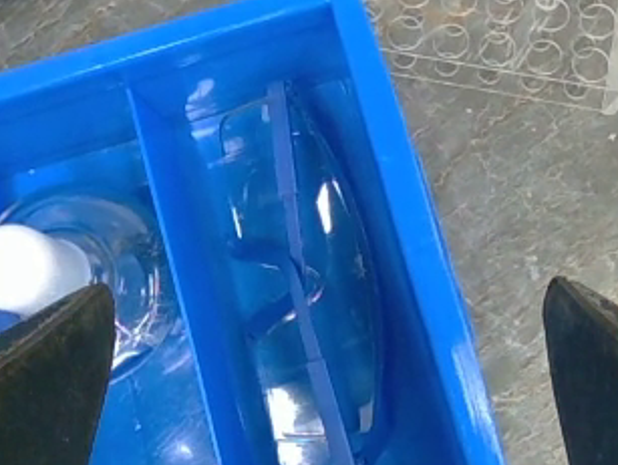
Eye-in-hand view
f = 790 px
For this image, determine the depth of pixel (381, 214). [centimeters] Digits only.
33
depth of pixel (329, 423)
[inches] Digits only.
11
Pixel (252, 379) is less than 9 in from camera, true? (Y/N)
N
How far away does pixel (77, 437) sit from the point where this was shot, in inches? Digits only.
5
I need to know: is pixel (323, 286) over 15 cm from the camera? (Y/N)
Y
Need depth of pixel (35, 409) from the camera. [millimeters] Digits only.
114
